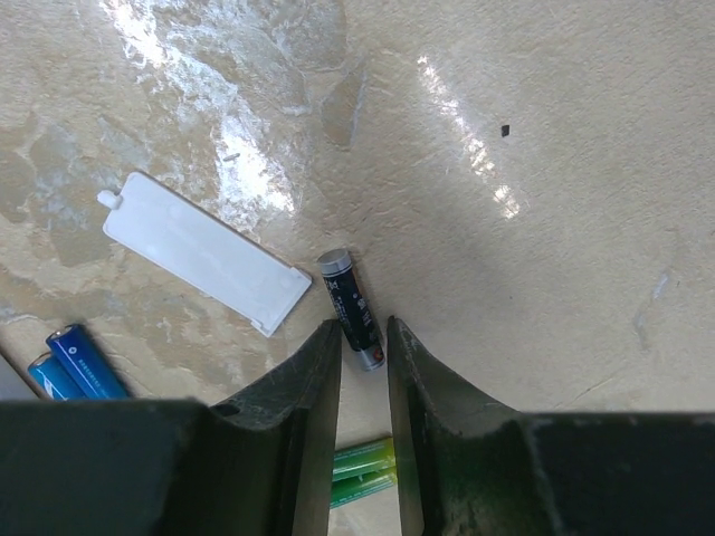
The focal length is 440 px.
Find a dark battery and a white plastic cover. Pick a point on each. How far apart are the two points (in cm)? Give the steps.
Dark battery: pixel (336, 265), depth ≈ 13.4 cm
White plastic cover: pixel (154, 222), depth ≈ 13.2 cm
Offset in the image plane ≈ 5.6 cm
Depth offset = 13.4 - 13.2 = 0.2 cm
Total distance = √(offset in the image plane² + depth offset²) = √(5.6² + 0.2²) = 5.6 cm
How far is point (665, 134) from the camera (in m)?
0.123
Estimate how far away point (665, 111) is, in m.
0.120
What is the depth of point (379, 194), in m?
0.130
